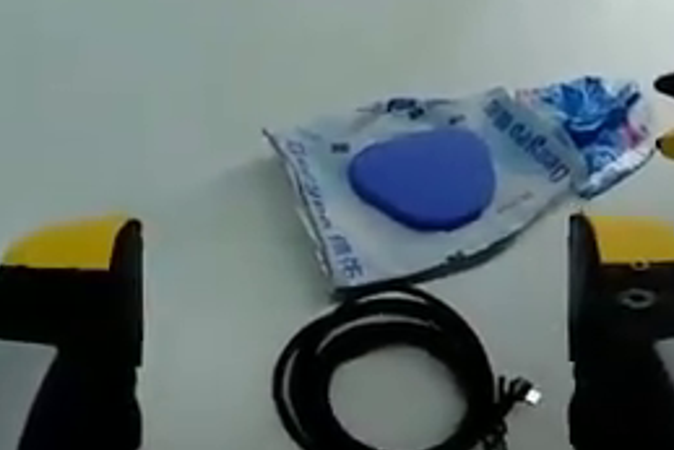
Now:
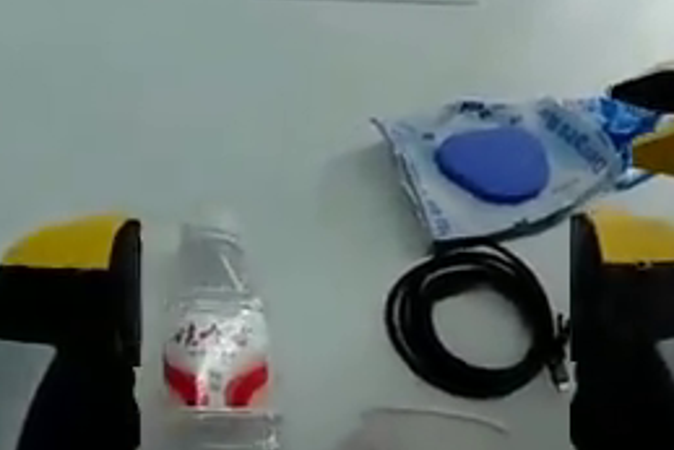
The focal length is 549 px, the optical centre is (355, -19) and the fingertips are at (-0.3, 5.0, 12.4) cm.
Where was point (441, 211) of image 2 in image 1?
[349, 248]
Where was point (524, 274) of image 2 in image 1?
[453, 325]
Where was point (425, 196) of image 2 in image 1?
[328, 229]
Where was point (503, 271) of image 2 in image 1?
[424, 325]
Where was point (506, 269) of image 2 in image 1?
[427, 322]
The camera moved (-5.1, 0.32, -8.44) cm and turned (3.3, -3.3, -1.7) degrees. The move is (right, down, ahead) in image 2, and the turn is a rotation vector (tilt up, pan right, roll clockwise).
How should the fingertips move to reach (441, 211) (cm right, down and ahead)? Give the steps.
In image 1: (349, 248)
Lens distortion: significant, but it mostly cancels in the depth
Without the rotation = (349, 248) rotated by (-3.3, 3.3, 1.7) degrees = (372, 289)
Shift in y = 289 - 211 = 78 px
Pixels from centre = 289 - (-19) = 308 px
Depth = (focal length * move down - pixels from centre * move ahead) / shift = (549 * 0.32 - 308 * (-8.44)) / 78 = (175.68 - (-2599.52)) / 78 = 2775.2 / 78 = 35.6 cm
Right of the camera ~ 6.0 cm
Down from the camera ~ 16.1 cm
Offset = (right, down, depth) - fingertips = (6.0, 16.1, 35.6) - (-0.3, 5.0, 12.4) = (6.3, 11.1, 23.2) cm
Would the fingertips close on that exact spot? no
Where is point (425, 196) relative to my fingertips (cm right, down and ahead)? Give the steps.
In image 1: (328, 229)
Lens distortion: too large to triangulate
Depth by eye ~ 35.6 cm
Right of the camera ~ 4.8 cm
Down from the camera ~ 14.8 cm
Offset = (right, down, depth) - fingertips = (4.8, 14.8, 35.6) - (-0.3, 5.0, 12.4) = (5.1, 9.8, 23.2) cm
Would the fingertips close on that exact spot? no
